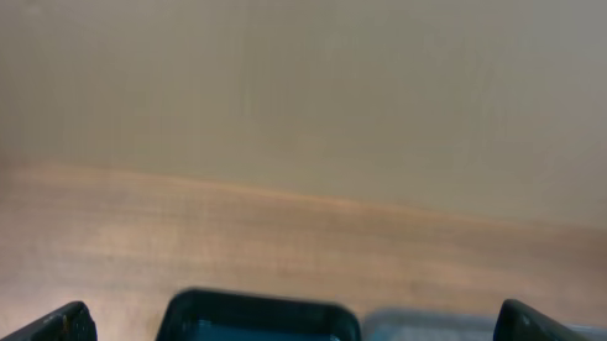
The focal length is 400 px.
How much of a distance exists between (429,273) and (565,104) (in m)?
0.320

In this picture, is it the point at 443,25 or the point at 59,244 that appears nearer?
the point at 59,244

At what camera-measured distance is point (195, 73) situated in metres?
0.559

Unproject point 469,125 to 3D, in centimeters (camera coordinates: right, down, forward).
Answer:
(24.6, -6.7, 60.1)

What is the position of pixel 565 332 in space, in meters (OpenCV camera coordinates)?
(0.048, 0.030, 0.073)

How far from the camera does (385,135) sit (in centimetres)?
60.7

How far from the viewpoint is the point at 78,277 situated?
0.435m

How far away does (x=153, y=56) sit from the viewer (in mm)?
547

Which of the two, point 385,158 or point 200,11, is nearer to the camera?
point 200,11

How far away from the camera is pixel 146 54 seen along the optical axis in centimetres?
54.6

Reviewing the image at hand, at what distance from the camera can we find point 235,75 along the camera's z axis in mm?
562

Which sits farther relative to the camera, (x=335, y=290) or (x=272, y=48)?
(x=272, y=48)

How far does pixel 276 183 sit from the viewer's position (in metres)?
0.647

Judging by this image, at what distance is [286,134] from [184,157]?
163mm

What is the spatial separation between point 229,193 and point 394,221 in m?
0.263

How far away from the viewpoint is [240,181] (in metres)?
0.644

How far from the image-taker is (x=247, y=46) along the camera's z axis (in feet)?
1.779

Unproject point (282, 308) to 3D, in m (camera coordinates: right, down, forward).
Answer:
(-0.021, 0.138, 0.396)

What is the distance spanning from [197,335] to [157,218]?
0.211 metres

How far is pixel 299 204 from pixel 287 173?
53 millimetres

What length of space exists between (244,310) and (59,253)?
0.787 feet
